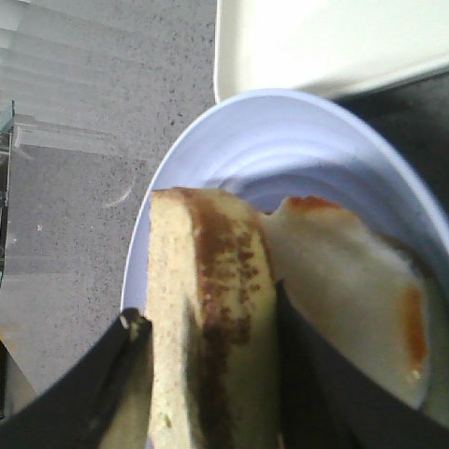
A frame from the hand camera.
Give the two-axis move, ignoring depth, that centers the gripper on the bread located at column 211, row 292. In m, please. Reply in plain English.

0.000 m right and 0.019 m up, then it's aligned.

distance from fingertips to the plate located at column 269, row 145? In m, please. Reply in plain English.

Around 0.108 m to the plate located at column 269, row 145.

Give the depth of the bread located at column 211, row 292 relative to the camera. In m, please. Reply in plain English.

Estimated at 0.102 m.

